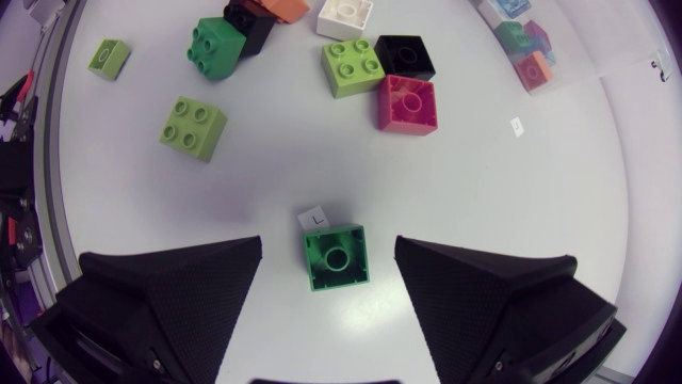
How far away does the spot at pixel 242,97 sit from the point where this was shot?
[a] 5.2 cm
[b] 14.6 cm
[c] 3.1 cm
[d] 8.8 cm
b
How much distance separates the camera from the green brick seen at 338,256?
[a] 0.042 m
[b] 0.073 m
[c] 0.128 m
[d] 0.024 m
c
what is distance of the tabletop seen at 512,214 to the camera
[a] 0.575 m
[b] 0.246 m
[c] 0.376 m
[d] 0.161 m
d
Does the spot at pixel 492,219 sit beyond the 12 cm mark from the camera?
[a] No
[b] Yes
b
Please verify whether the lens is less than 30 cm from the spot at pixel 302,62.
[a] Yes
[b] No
a
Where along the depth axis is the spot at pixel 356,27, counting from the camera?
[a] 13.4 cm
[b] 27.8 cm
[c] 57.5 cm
a
